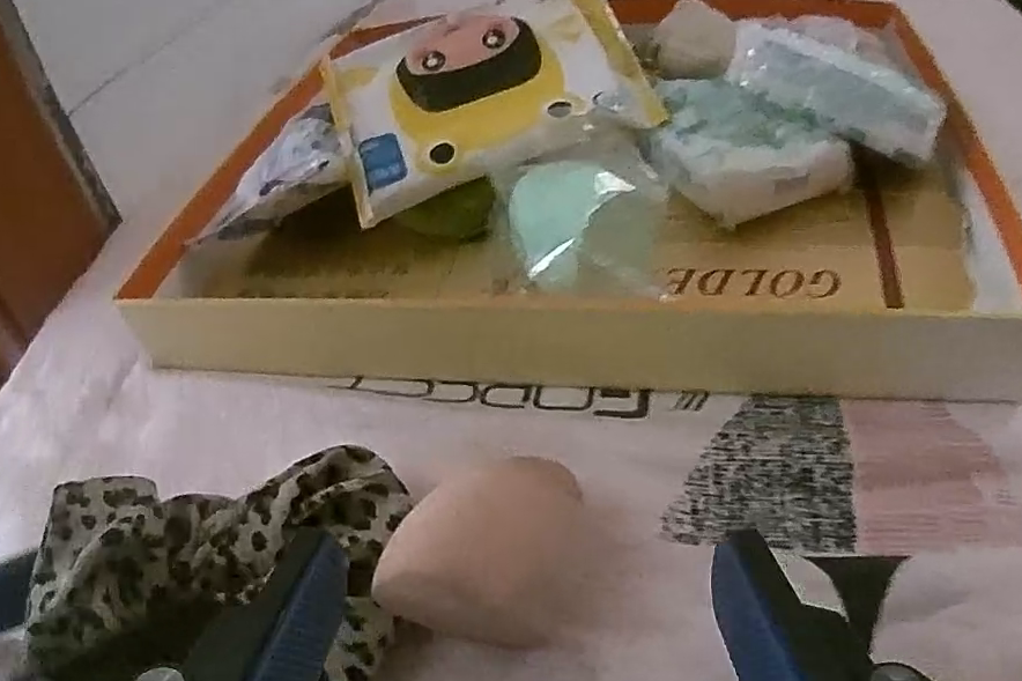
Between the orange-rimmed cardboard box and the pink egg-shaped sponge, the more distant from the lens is the orange-rimmed cardboard box.
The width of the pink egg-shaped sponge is 0.036 meters.
